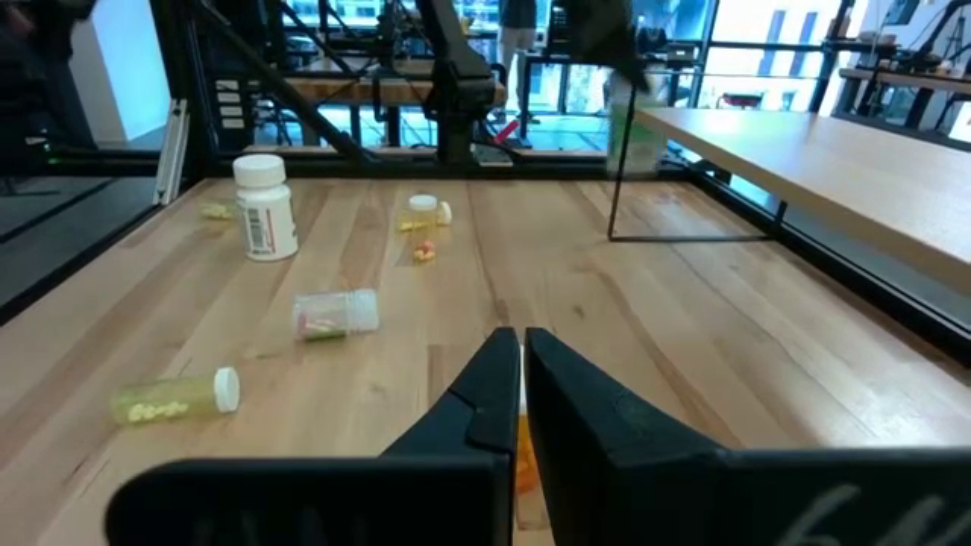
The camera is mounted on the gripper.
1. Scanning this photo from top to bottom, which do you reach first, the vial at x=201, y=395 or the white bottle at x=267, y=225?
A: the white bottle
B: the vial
A
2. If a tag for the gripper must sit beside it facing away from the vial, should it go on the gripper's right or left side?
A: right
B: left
A
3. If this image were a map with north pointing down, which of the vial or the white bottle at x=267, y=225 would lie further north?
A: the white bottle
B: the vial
B
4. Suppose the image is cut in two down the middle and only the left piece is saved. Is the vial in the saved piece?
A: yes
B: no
A
